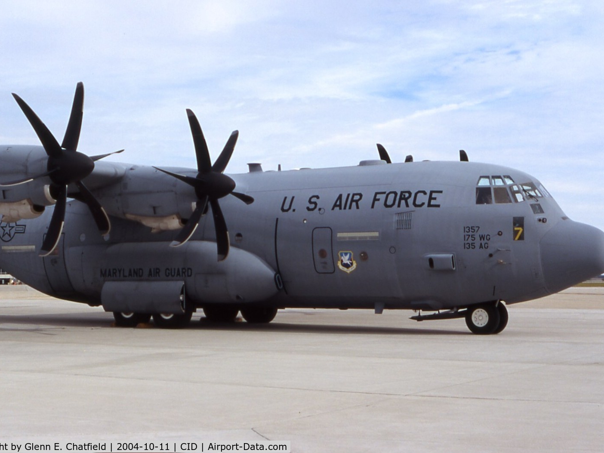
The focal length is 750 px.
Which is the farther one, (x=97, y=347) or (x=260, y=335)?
(x=260, y=335)

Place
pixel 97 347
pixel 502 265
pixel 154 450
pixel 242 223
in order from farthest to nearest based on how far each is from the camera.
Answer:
pixel 242 223
pixel 502 265
pixel 97 347
pixel 154 450

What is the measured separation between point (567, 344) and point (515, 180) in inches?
175

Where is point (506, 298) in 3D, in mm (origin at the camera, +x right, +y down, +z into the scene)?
(4829, 1703, 17762)

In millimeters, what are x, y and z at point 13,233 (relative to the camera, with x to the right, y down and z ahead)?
(-9088, 230, 23294)

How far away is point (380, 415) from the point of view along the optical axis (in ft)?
24.6

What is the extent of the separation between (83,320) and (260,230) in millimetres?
8639

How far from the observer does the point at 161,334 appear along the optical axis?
18.7 metres

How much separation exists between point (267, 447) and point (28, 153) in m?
13.3

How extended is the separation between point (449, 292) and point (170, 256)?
781cm

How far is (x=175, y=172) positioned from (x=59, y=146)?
11.4 feet

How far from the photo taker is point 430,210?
60.0 feet

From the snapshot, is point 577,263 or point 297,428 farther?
point 577,263

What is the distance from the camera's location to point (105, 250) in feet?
71.4

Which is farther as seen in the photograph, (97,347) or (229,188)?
(229,188)

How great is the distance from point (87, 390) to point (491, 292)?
1122 centimetres

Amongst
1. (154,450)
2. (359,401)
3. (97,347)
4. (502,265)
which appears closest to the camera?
(154,450)

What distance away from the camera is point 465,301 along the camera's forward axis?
18066mm

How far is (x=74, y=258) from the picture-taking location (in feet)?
72.6

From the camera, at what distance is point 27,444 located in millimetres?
5931

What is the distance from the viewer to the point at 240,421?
7.10 metres

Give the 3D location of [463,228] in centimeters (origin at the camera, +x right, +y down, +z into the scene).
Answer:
(384, 5, 1789)

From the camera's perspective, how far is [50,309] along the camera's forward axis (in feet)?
109
